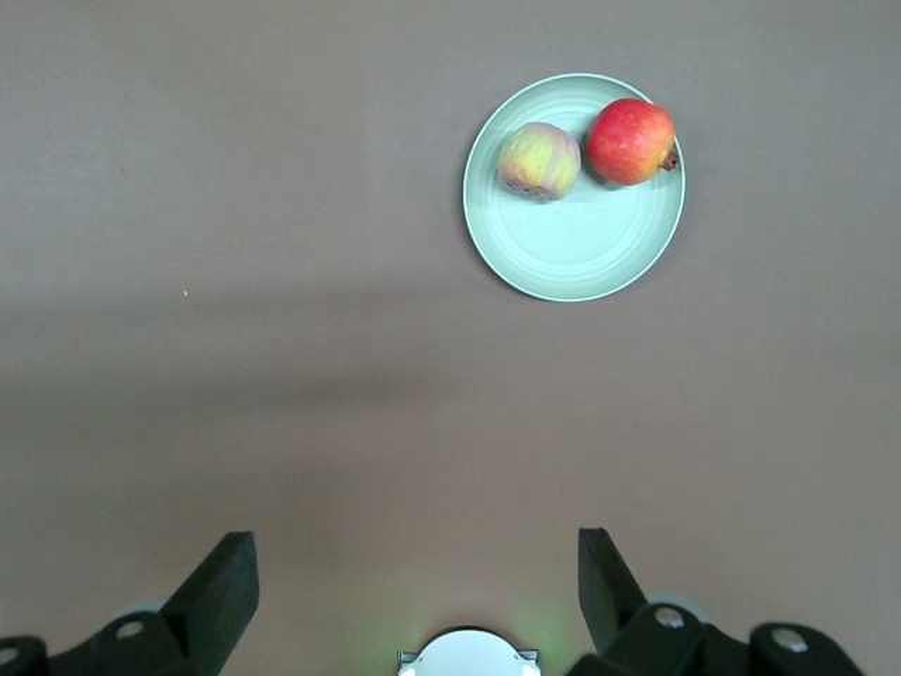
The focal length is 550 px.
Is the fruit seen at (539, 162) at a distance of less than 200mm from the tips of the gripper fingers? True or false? False.
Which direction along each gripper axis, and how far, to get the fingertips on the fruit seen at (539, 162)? 91mm to the right, then 180mm up, then 347mm forward.
